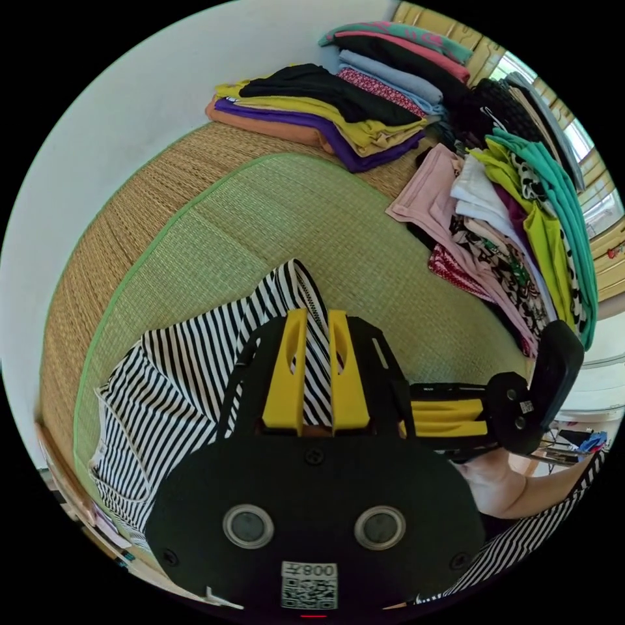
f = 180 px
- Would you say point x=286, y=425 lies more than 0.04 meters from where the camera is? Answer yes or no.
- Yes
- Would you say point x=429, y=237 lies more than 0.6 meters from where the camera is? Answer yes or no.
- No
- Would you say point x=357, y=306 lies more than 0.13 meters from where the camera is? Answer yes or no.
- Yes
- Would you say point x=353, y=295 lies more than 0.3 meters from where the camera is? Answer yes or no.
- No
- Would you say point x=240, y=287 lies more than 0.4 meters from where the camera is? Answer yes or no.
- No
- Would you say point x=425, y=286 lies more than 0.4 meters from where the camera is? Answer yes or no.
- No
